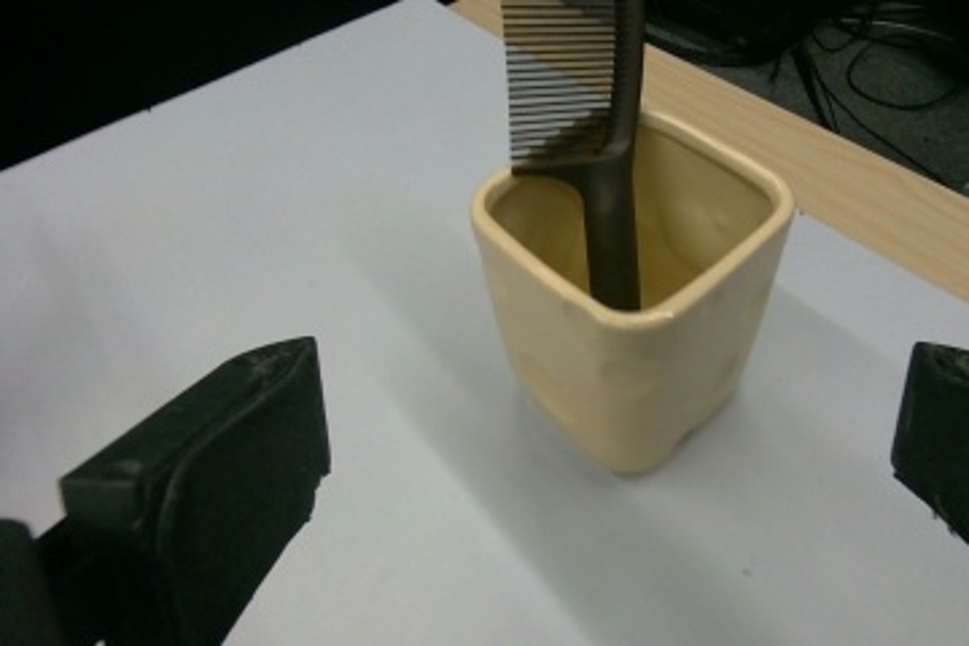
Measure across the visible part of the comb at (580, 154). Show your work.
Physical size ~ 3.8 cm
Endpoints: (512, 154), (631, 154)
Apparent size = 631 - 512 = 119 px
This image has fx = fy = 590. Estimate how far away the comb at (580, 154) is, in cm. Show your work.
Depth = focal length * physical size / apparent size = 590 * 3.8 / 119 = 18.8 cm
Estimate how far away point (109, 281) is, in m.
0.337
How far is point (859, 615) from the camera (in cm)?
20.4
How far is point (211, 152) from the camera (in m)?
0.402
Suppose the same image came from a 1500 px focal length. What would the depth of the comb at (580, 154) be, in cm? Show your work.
Depth = focal length * physical size / apparent size = 1500 * 3.8 / 119 = 47.9 cm
